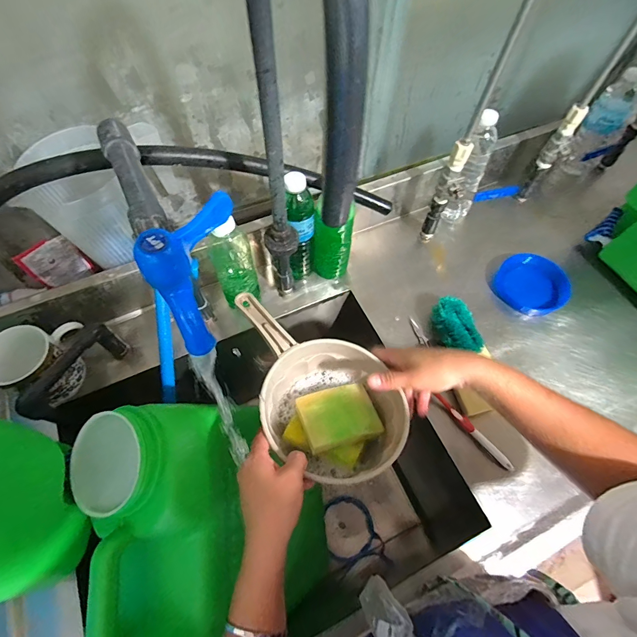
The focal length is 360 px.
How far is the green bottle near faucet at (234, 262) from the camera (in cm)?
55.4
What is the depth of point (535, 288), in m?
0.649
